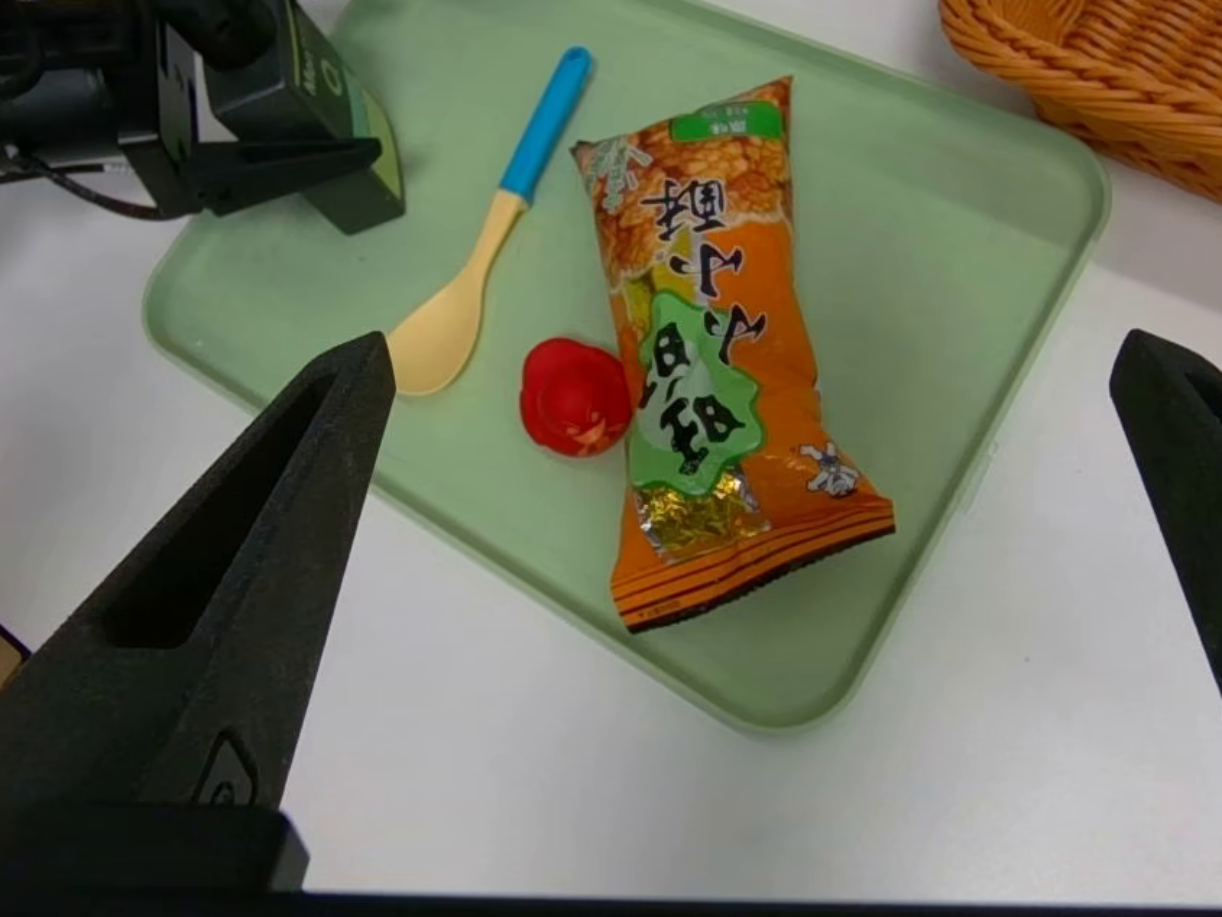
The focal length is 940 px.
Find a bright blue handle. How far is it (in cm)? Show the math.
Location: (548, 123)
Edges: (514, 193), (583, 48)
Apparent size = sqrt((583 - 514)^2 + (193 - 48)^2) = 161 px
True size ≈ 7.7 cm
Depth = focal length * true size / apparent size = 940 * 7.7 / 161 = 45.0 cm
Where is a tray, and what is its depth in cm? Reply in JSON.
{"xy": [953, 198], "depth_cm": 39.2}
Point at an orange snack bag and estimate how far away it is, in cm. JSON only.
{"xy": [754, 502], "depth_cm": 32.2}
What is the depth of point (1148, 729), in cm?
31.6
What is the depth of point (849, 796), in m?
0.330
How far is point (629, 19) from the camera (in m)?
0.459
